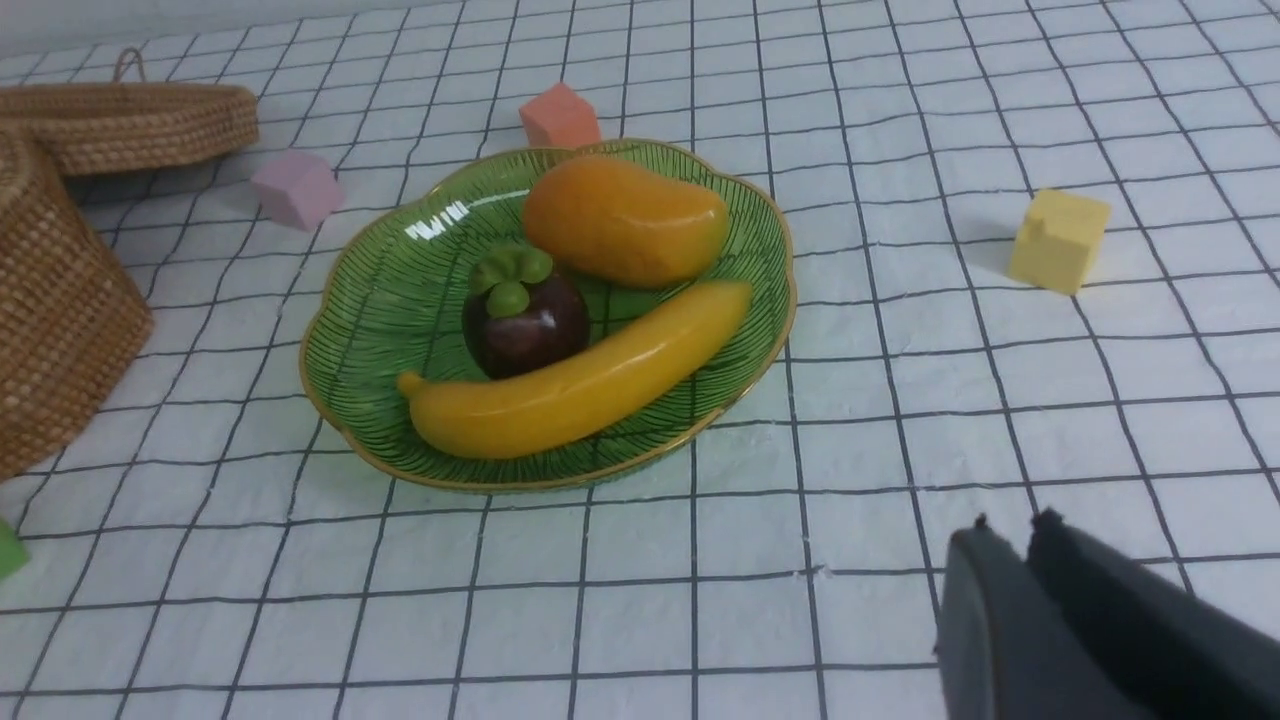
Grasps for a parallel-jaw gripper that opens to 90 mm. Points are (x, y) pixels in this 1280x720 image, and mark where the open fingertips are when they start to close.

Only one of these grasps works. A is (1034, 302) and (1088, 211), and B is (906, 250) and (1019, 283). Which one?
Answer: A

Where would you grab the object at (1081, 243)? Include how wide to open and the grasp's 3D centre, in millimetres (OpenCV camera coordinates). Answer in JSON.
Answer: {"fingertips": [[1000, 238], [1119, 271]], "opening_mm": 59, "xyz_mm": [202, -62, 462]}

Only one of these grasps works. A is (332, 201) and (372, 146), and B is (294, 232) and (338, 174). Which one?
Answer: B

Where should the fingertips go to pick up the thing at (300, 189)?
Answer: [[268, 230], [342, 173]]

